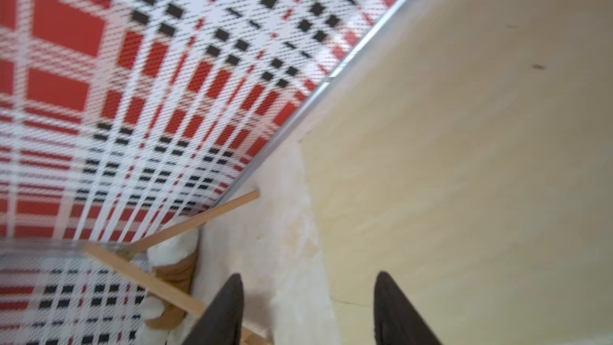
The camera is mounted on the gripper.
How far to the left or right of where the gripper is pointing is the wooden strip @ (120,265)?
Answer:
left by 22.2 cm
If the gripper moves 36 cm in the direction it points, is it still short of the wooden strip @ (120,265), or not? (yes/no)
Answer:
no
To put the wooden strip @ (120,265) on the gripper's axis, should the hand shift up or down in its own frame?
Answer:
down
